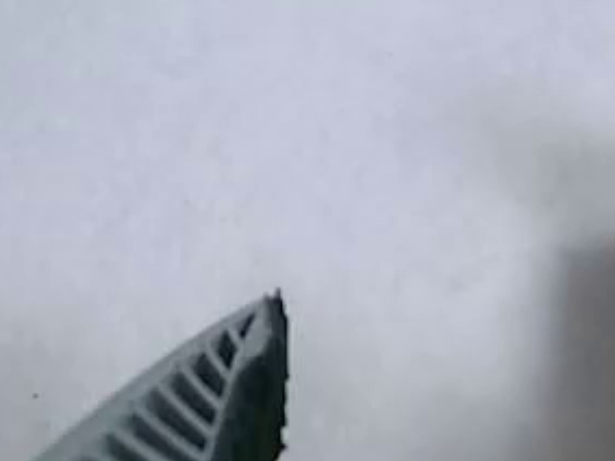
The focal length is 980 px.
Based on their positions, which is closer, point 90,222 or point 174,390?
point 174,390

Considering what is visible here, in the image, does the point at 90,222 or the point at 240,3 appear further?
the point at 240,3

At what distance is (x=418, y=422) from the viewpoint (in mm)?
225

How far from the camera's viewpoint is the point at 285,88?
0.285 metres

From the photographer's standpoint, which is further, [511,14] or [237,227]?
[511,14]

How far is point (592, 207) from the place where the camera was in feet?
0.856

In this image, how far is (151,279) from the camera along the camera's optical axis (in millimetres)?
247

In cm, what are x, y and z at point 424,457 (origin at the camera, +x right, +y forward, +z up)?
(2.6, 22.0, -5.0)

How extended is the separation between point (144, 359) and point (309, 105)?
0.294 ft

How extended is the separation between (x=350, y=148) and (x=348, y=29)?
49 mm

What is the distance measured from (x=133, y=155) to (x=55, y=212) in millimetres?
26

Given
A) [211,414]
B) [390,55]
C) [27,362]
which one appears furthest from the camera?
[390,55]

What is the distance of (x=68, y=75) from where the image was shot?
288mm

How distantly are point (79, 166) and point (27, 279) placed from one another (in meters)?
0.037

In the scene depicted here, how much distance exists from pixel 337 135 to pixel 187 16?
0.221 ft

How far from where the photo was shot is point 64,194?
0.262 metres

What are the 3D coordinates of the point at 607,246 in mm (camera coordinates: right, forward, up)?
(78, 253, -4)

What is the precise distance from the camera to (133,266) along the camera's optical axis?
24.9cm

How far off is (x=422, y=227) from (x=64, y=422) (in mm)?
99

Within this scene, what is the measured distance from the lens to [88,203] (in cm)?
26.0

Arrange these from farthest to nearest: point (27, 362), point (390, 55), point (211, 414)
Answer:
point (390, 55) → point (27, 362) → point (211, 414)

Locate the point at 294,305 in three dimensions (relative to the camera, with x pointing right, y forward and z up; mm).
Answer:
(-3, 242, -18)

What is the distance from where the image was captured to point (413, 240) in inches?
10.00
